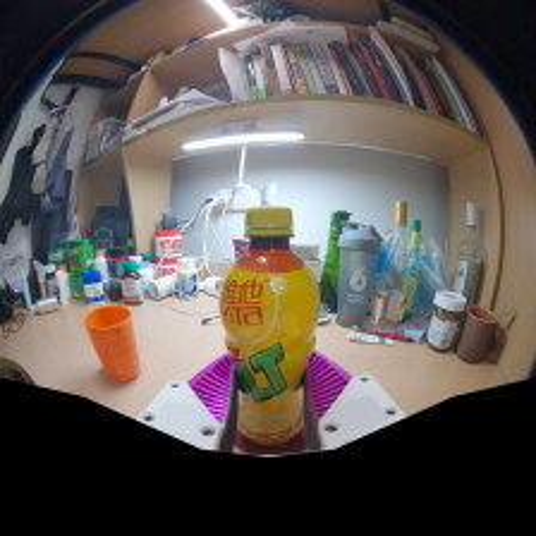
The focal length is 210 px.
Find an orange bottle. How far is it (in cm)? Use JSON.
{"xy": [271, 300], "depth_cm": 9.7}
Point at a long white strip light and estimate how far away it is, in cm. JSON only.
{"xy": [254, 137], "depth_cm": 41.8}
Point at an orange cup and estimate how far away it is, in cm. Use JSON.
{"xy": [111, 329], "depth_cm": 18.3}
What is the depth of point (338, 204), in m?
0.66
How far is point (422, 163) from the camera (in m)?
0.53
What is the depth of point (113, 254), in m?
0.54
